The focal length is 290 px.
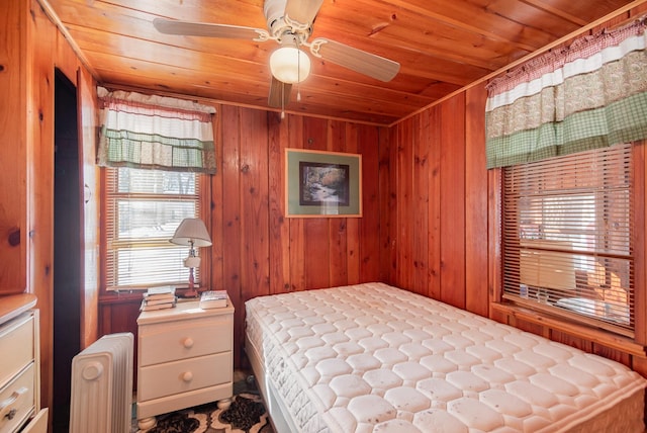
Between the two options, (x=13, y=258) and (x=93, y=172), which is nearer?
(x=13, y=258)

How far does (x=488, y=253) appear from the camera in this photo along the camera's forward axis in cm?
209

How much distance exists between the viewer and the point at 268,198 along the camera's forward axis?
8.79ft

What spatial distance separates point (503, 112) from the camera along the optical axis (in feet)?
6.31

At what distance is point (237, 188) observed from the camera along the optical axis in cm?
255

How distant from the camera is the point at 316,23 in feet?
4.94

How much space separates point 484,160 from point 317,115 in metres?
1.54

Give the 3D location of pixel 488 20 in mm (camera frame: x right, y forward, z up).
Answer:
(841, 1501, 996)

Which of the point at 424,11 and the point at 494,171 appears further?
the point at 494,171

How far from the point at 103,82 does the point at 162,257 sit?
4.44 feet

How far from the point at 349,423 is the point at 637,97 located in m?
1.82

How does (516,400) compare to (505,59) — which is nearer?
(516,400)

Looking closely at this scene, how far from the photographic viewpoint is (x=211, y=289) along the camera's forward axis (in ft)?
8.02

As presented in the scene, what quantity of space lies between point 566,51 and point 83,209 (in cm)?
280

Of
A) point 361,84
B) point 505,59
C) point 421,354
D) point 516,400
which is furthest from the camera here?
point 361,84

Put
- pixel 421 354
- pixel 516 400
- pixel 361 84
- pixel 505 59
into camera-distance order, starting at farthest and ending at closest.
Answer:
pixel 361 84 → pixel 505 59 → pixel 421 354 → pixel 516 400

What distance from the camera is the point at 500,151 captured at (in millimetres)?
1933

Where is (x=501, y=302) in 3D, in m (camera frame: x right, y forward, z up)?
(1.20, 1.99, -0.58)

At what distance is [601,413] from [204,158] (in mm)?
2639

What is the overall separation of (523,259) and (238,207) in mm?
2149

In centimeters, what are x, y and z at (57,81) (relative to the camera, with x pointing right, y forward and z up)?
(-156, 172, 79)

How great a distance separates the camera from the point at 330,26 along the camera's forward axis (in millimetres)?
1532

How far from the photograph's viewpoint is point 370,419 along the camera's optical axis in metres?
0.95
